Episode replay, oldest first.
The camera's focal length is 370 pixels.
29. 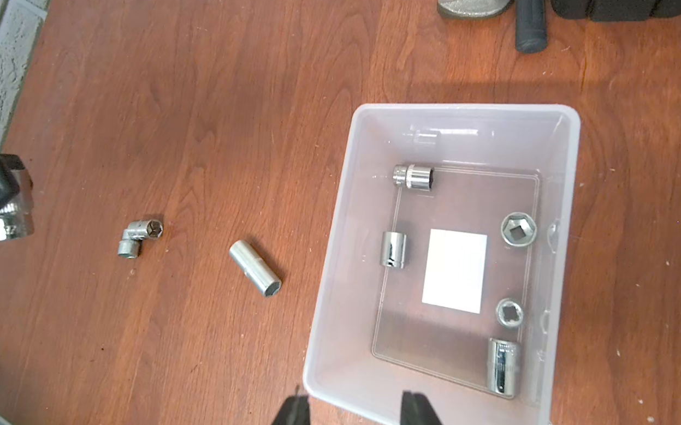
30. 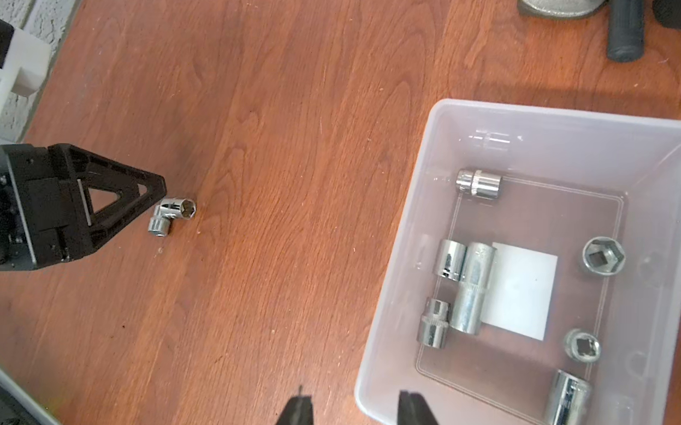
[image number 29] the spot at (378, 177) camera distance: 22.9cm.
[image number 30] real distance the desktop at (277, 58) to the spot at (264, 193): 12.6cm.
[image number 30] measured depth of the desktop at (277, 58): 34.9cm.
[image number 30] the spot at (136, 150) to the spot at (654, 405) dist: 45.2cm.
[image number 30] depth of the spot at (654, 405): 12.3cm.
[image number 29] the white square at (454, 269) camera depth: 23.1cm.
